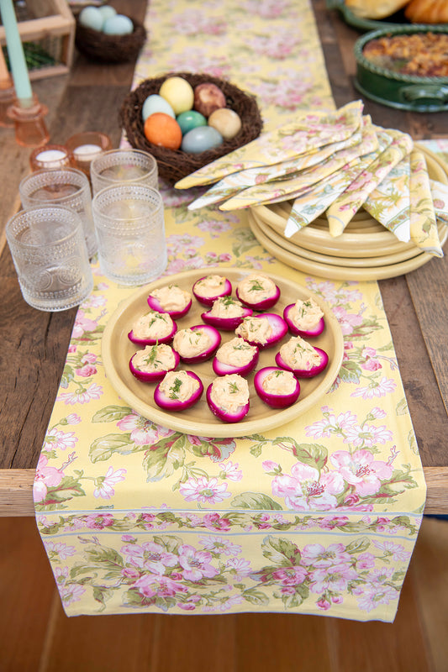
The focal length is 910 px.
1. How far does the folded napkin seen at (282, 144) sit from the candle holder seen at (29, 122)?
410mm
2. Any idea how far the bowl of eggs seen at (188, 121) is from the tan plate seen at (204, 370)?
416mm
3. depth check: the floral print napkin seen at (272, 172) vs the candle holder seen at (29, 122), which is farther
the candle holder
